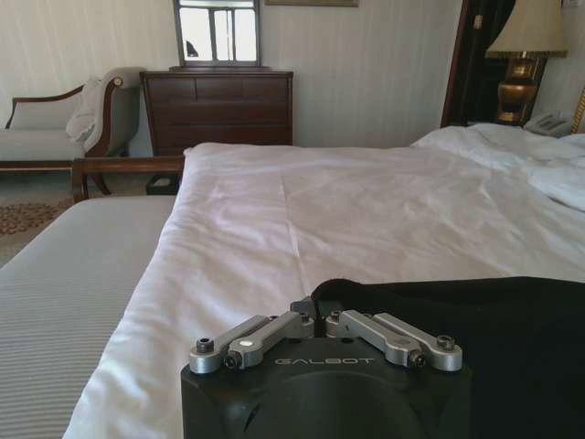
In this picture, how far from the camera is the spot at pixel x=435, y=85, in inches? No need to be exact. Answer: roughly 136 in
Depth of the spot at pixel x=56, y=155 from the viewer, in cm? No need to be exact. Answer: roughly 263 cm
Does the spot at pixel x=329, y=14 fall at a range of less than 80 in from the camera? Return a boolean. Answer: false
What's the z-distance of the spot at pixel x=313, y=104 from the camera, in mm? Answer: roughly 3407 mm
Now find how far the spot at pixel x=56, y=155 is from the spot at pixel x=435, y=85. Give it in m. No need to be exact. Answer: roughly 3.33 m
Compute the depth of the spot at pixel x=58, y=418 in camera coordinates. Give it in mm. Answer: roughly 577 mm
